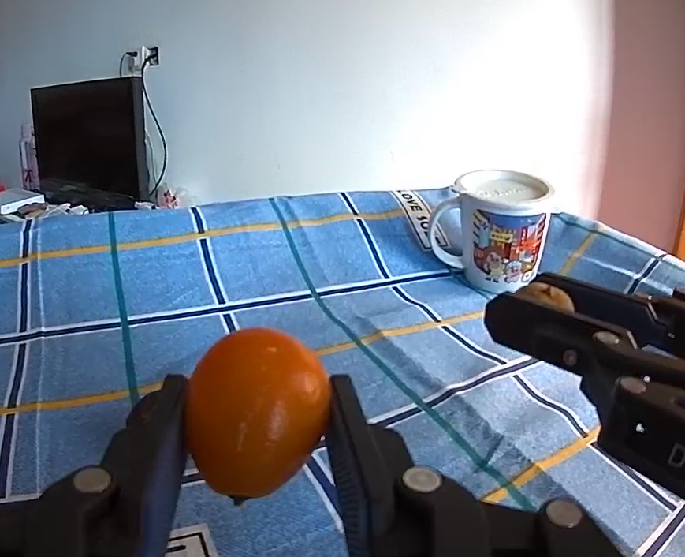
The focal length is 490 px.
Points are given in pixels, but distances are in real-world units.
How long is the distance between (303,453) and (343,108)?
1269 millimetres

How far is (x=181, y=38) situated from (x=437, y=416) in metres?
1.59

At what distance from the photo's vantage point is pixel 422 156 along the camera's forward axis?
3.994 ft

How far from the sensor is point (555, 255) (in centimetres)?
46.4

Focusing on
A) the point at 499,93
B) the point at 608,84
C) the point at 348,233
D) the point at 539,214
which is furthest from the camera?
the point at 499,93

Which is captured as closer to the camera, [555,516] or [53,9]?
[555,516]

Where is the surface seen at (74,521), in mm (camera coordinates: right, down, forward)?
(-40, 39, 60)

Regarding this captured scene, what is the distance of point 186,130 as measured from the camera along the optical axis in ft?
5.08

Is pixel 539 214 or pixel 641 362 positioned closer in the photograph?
pixel 641 362

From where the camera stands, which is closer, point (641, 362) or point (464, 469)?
point (641, 362)

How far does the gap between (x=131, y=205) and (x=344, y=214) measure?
4.120ft

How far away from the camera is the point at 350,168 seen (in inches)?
52.17

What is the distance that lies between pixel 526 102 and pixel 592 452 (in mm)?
996

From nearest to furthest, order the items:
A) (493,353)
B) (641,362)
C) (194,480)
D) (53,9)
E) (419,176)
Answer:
1. (641,362)
2. (194,480)
3. (493,353)
4. (419,176)
5. (53,9)

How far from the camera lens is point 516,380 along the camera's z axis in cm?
30.2

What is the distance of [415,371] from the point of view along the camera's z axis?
1.006 feet

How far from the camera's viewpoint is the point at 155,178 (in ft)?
5.46

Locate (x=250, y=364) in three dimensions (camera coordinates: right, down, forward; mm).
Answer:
(-20, 19, 102)

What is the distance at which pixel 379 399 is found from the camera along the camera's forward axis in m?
0.28

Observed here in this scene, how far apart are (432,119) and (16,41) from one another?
2.27m

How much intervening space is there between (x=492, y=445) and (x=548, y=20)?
1.05 meters

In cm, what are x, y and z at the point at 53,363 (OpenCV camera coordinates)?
(-19.0, 5.9, 27.6)

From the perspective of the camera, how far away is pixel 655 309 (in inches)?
6.13
